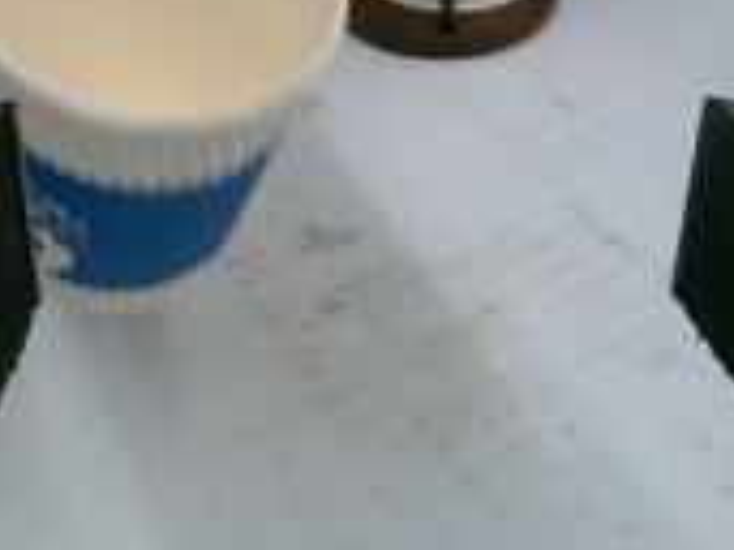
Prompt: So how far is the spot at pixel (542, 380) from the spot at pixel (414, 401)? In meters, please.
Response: 0.040 m.

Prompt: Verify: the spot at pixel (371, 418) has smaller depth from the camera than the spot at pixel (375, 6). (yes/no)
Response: Yes.

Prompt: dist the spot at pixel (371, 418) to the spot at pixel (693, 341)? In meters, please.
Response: 0.104 m.

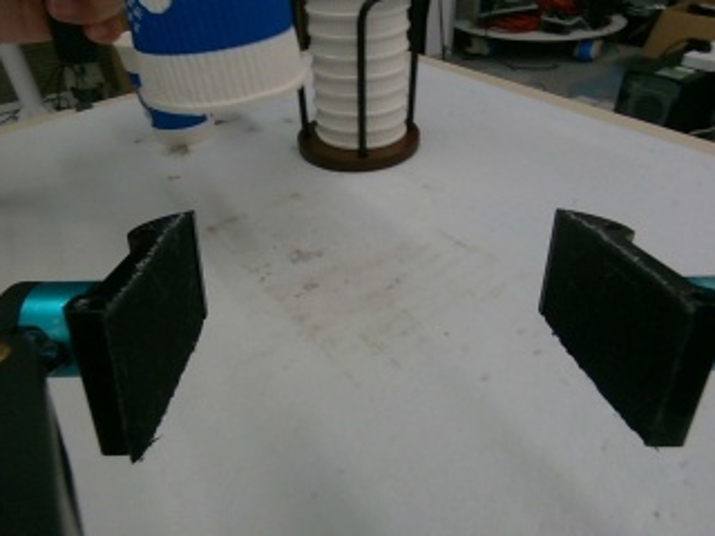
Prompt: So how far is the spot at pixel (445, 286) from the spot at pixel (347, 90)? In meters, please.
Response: 0.181 m.

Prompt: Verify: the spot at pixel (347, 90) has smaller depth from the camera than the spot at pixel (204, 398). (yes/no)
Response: No.

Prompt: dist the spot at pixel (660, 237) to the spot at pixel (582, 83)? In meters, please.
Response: 2.567 m.

